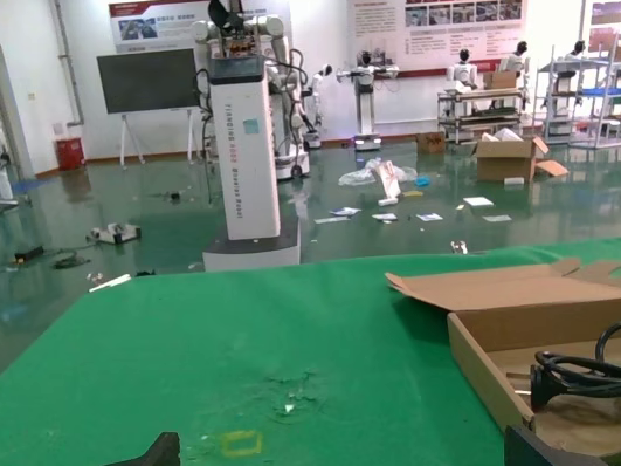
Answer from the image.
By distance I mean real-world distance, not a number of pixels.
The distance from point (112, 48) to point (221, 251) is 16.5 ft.
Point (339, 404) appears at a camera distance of 1.5 ft.
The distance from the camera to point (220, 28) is 9.2 ft.
